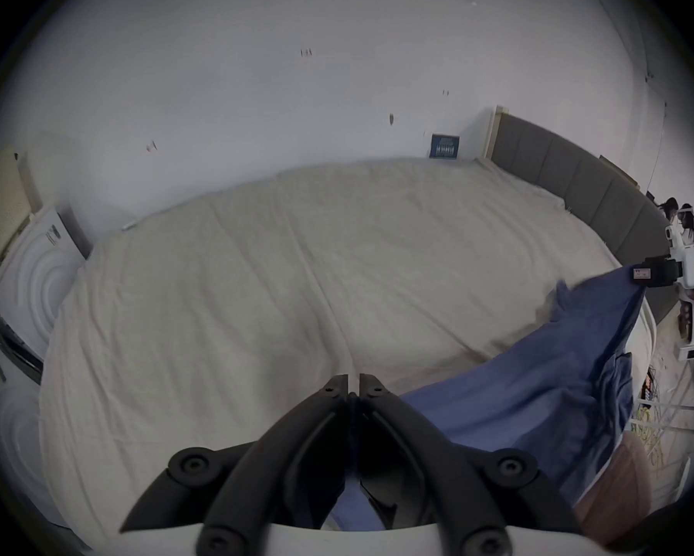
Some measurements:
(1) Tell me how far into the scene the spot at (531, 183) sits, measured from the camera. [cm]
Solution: 69.7cm
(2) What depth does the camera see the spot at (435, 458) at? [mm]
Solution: 44mm
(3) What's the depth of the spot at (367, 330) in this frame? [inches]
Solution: 12.1in
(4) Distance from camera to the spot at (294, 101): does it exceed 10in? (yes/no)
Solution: Yes
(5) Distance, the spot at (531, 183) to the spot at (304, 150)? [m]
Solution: 1.002m
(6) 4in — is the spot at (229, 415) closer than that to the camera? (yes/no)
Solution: No
